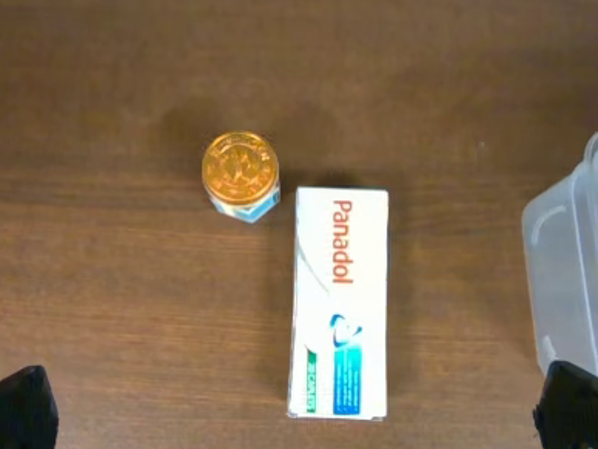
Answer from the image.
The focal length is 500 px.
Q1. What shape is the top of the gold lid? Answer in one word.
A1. Round

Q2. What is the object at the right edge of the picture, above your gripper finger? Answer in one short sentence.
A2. It is a clear, whitish plastic container that is only partly in view.

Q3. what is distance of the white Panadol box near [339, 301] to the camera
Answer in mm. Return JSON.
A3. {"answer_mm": 263}

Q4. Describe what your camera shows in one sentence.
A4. A white Panadol box, a small jar with a gold lid and part of a translucent plastic container sit on a brown wooden surface, with dark gripper fingertips at the lower corners.

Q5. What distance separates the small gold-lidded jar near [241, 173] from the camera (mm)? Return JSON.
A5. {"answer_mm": 255}

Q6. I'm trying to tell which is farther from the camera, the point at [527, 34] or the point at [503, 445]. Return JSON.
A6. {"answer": "point at [527, 34]"}

